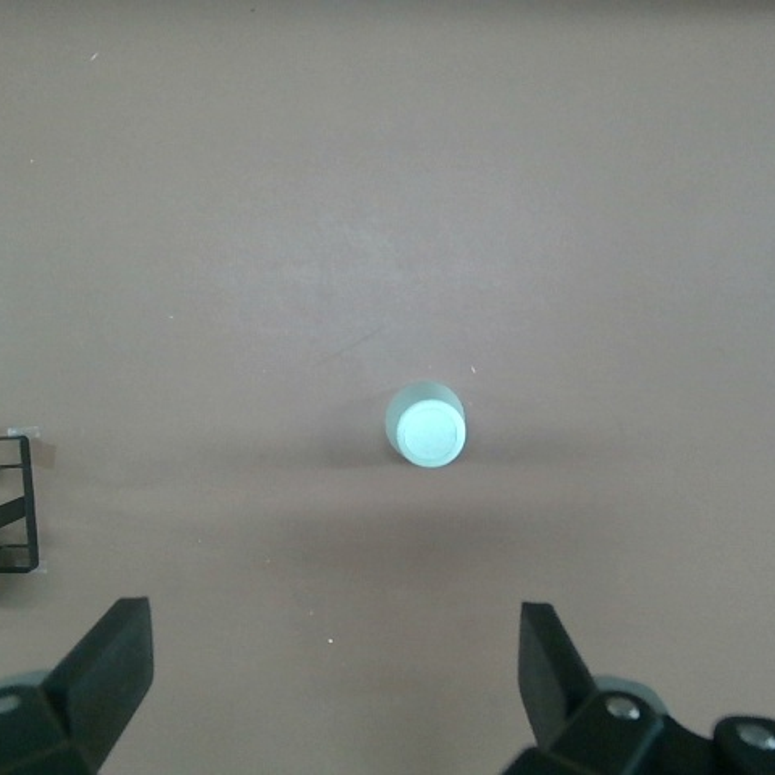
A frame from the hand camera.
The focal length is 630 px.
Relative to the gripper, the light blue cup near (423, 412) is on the right.
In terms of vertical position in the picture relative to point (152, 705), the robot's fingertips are further up.
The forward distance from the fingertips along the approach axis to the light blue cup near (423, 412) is 0.344 meters.
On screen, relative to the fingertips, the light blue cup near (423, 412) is higher.
